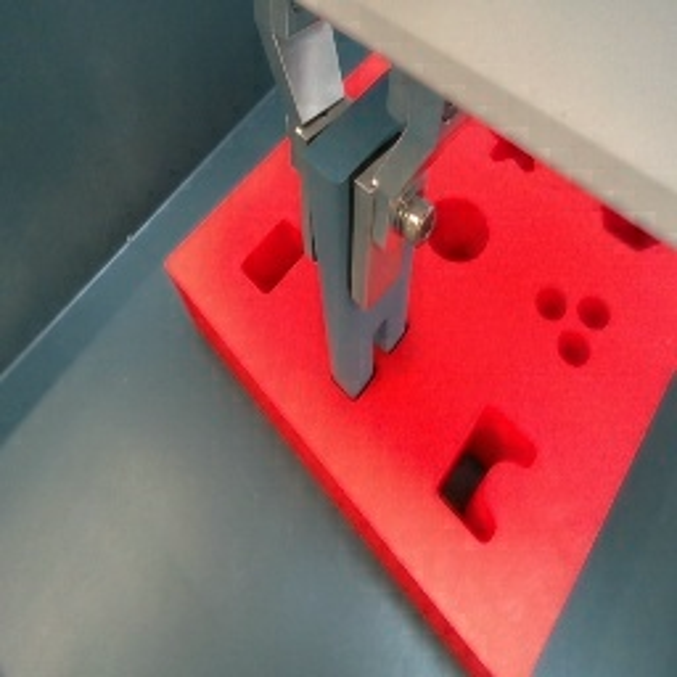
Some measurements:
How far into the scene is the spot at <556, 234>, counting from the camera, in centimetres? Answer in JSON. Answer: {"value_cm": 22.1}
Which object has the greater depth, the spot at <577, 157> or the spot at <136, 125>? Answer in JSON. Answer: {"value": "spot at <136, 125>"}
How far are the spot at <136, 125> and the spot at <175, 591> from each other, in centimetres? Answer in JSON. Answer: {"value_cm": 23.4}
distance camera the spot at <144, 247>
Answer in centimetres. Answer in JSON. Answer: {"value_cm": 30.8}
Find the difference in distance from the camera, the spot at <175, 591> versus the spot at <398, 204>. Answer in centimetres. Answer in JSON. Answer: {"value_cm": 9.6}
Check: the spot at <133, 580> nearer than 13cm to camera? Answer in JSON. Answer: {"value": false}
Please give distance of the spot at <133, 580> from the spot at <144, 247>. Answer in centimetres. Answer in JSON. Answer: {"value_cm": 17.6}
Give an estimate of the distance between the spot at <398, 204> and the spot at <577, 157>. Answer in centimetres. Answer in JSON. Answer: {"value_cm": 5.7}
